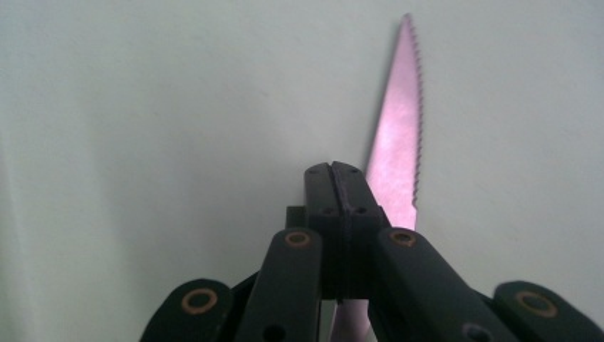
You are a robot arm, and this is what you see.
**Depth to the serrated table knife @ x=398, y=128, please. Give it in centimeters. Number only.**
11.3

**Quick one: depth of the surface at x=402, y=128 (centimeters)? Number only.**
11.3

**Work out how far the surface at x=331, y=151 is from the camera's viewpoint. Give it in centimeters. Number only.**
11.6

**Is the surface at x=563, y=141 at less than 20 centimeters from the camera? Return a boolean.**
True

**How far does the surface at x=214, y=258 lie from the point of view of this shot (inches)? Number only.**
4.4

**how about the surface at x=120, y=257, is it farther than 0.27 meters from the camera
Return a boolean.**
False

